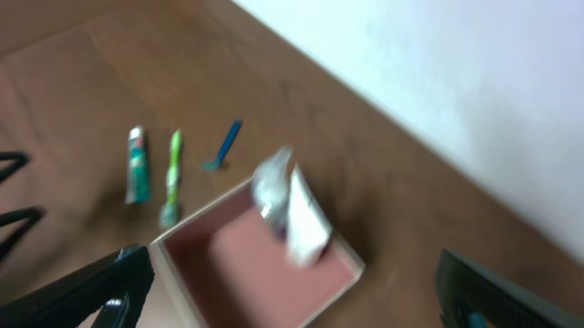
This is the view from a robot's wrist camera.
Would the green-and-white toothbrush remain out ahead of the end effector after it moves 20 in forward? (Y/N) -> N
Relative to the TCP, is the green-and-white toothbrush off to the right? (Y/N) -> N
